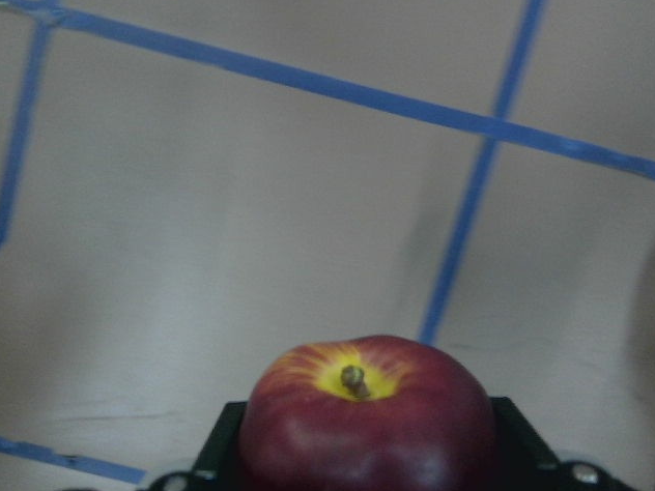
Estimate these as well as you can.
At what distance from the camera does the surface at <324, 254> appear?
a: 26 cm
b: 55 cm
-> a
So is the surface at <641, 263> further from the camera than 20 cm, would you say?
a: No
b: Yes
-> b
Along the viewing direction, how far away is the surface at <52, 148>?
a: 25 cm
b: 203 cm
c: 51 cm
d: 101 cm
-> a
the surface at <482, 452> vs the surface at <249, 103>, which is further away
a: the surface at <482, 452>
b: the surface at <249, 103>
-> b
